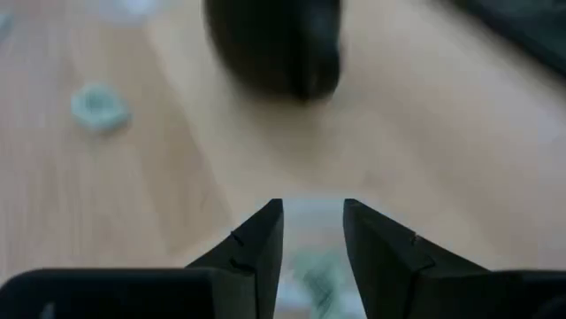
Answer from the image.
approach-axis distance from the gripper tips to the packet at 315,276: 1.9 inches.
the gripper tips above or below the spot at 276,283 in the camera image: Above.
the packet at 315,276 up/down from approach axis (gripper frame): Down: 3.0 inches.
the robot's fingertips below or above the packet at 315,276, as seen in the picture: Above.
